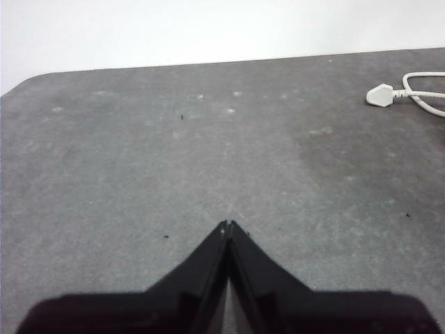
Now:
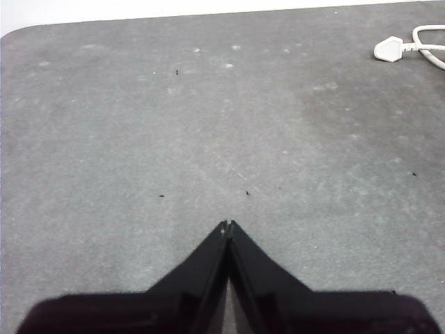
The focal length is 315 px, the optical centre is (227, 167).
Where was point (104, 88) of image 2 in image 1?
[114, 132]
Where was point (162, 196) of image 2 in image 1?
[167, 237]
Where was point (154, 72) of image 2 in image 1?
[160, 117]
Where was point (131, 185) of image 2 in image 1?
[137, 226]
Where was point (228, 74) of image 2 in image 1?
[230, 118]
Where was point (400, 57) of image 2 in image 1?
[391, 102]
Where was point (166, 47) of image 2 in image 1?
[172, 94]
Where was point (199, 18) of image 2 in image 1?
[203, 66]
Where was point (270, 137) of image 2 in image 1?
[270, 179]
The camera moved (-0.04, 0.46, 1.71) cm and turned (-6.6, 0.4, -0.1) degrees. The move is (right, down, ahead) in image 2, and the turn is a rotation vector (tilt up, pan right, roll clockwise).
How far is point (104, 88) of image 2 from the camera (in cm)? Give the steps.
Same point in image 1: (114, 132)
Lens distortion: small
Corrected for the turn = (114, 132) rotated by (6.6, -0.4, 0.1) degrees = (109, 94)
Shift in y = 94 - 88 = 6 px, too small to triangulate
Depth ~ 42.1 cm
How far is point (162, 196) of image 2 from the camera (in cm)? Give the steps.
Same point in image 1: (167, 237)
Lens distortion: small
Corrected for the turn = (167, 237) rotated by (6.6, -0.4, 0.1) degrees = (166, 200)
Shift in x = 166 - 162 = 4 px, too small to triangulate
Depth ~ 26.6 cm
